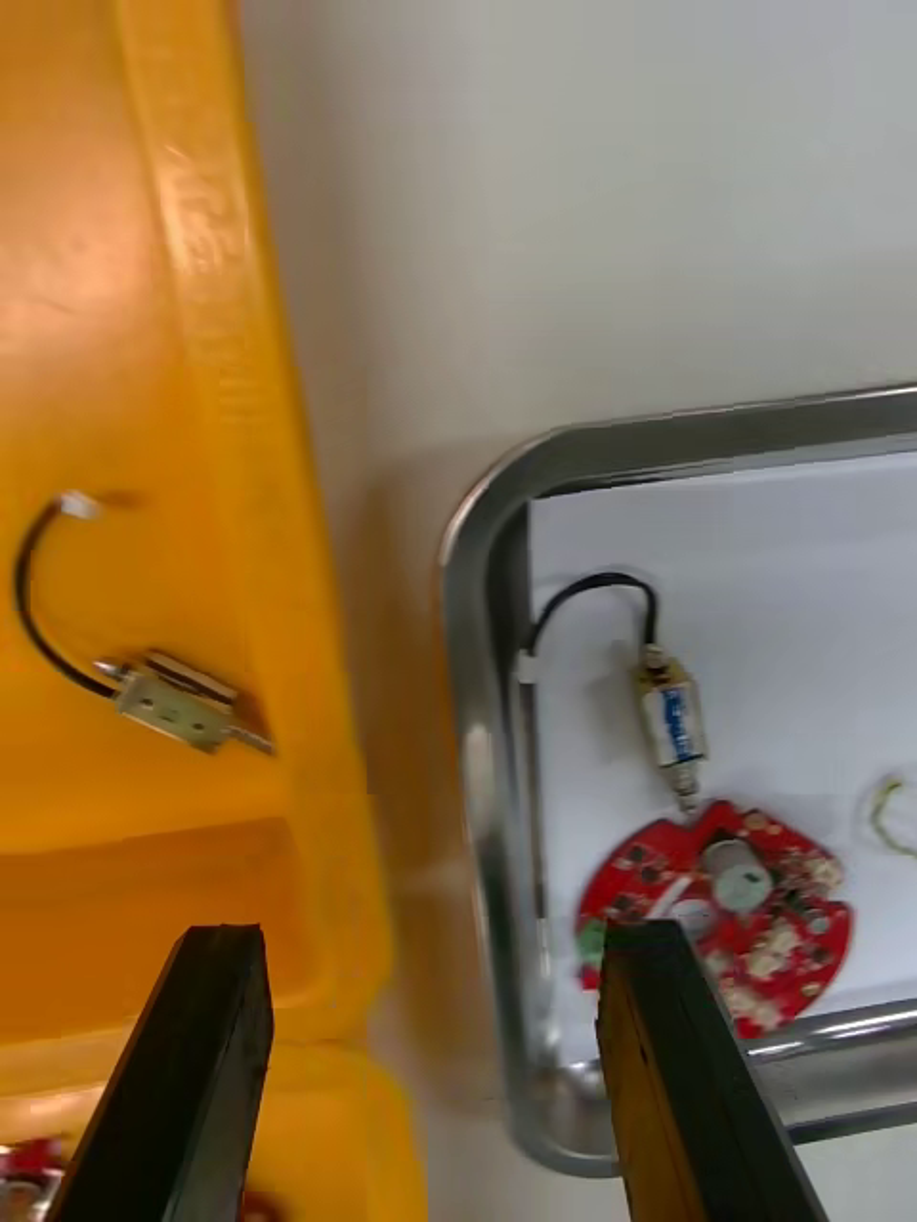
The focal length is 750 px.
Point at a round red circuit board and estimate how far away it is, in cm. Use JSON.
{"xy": [772, 965], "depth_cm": 24.7}
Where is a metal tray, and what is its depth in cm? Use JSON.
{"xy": [851, 1072], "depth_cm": 26.8}
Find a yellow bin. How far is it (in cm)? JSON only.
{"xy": [142, 329], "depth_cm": 18.1}
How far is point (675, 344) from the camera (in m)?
0.198
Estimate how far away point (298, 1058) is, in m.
0.177
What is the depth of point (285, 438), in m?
0.129
